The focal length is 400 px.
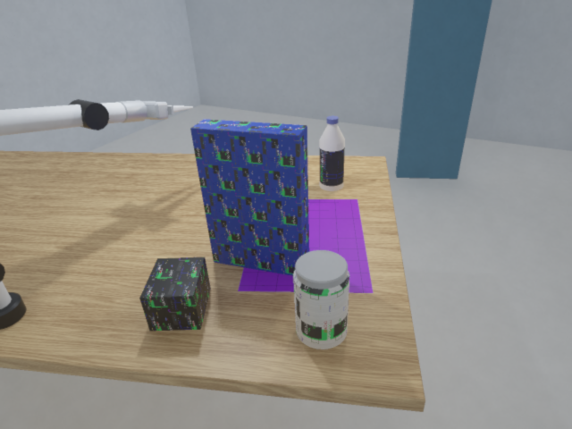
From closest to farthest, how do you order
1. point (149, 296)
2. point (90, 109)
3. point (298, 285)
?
1. point (298, 285)
2. point (149, 296)
3. point (90, 109)

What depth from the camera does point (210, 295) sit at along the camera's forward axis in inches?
30.07

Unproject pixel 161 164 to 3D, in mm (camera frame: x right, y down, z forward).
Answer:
(-407, -162, 1311)

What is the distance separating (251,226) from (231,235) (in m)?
0.06

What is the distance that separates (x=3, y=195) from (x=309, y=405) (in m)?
1.27

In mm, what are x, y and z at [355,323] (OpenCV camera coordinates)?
(118, 187, 686)

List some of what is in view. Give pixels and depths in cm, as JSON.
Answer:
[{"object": "box", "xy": [176, 294], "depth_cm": 65.5}, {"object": "jar", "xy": [321, 298], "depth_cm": 58.1}, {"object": "bottle", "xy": [332, 156], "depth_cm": 105.0}]

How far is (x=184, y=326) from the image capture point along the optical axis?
2.251 ft

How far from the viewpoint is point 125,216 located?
1033 millimetres

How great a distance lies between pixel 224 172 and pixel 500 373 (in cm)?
152.3

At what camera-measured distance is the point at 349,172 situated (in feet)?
3.94

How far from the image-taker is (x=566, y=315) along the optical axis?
188.1cm

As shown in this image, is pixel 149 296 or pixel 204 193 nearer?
pixel 149 296

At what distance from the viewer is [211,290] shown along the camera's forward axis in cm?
77.7

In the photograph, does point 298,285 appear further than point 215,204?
No

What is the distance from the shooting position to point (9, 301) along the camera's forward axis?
2.357 feet

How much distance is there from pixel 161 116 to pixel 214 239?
28.9 centimetres

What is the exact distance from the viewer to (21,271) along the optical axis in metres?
0.85
